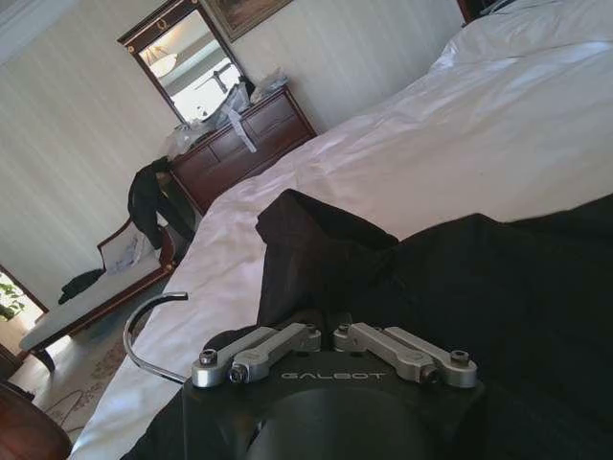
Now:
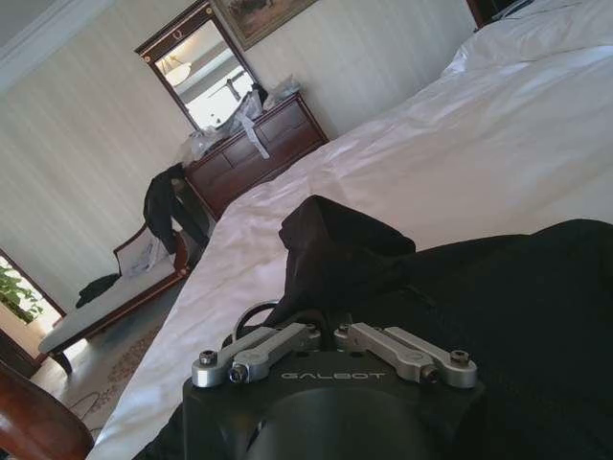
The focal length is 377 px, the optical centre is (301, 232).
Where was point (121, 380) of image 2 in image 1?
[105, 378]
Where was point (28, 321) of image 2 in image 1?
[9, 318]
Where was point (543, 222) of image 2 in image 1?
hidden
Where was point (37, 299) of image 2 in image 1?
[18, 295]
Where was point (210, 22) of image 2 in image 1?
[195, 12]
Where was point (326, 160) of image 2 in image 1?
[313, 155]
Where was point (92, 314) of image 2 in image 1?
[75, 310]
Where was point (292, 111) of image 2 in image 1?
[280, 105]
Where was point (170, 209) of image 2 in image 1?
[155, 203]
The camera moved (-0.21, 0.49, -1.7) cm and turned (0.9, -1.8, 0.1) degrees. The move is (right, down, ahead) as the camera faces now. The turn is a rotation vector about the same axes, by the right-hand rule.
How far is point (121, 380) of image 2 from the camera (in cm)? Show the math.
In image 1: (105, 378)
Lens distortion: small
With the camera's turn undone = (105, 378) rotated by (-0.9, 1.8, -0.1) degrees = (119, 383)
Disparity in y = 383 - 380 = 3 px, too small to triangulate
Estimated depth ≈ 247.9 cm
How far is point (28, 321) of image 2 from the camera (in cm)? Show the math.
In image 1: (9, 318)
Lens distortion: small
With the camera's turn undone = (9, 318) rotated by (-0.9, 1.8, -0.1) degrees = (27, 323)
Disparity in y = 323 - 321 = 2 px, too small to triangulate
Estimated depth ≈ 474.7 cm
